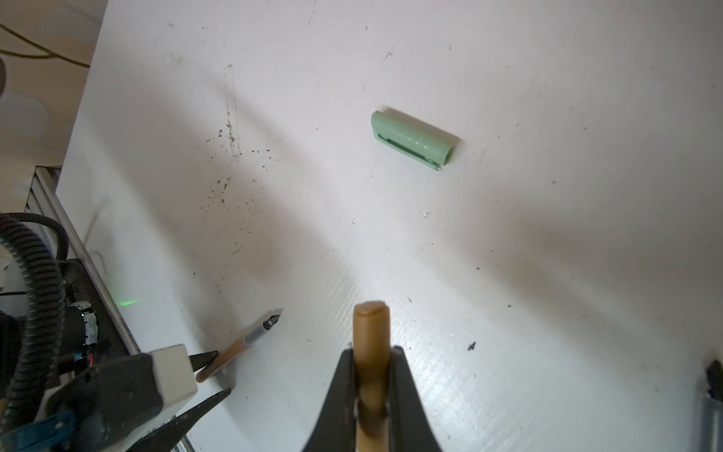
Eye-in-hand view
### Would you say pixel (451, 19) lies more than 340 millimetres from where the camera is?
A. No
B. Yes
A. No

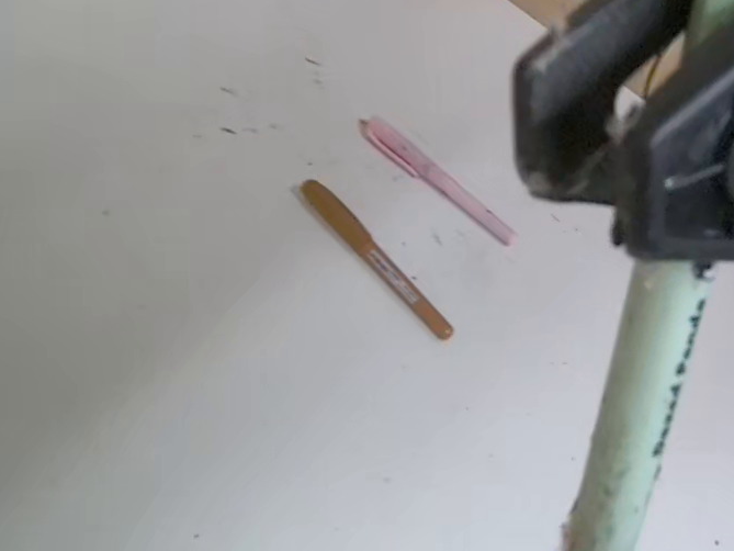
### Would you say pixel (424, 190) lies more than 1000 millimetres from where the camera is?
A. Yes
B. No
B. No

